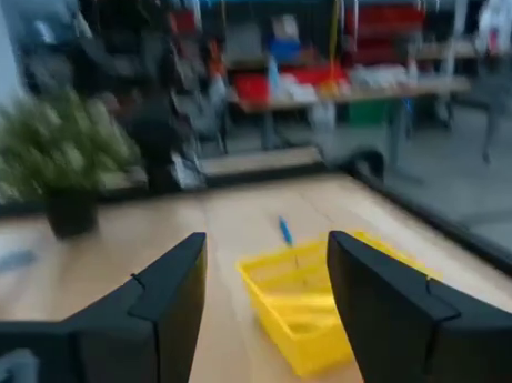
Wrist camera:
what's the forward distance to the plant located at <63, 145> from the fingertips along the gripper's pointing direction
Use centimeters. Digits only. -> 35.0
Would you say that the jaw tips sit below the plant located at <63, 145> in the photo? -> yes
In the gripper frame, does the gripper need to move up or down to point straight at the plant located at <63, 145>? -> down
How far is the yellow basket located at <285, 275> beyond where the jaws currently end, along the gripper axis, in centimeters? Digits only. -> 21.7
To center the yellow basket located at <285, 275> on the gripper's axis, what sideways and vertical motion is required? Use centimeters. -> 4.5 right and 16.3 down
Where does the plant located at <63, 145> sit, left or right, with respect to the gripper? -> left
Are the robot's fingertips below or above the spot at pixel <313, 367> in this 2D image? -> above
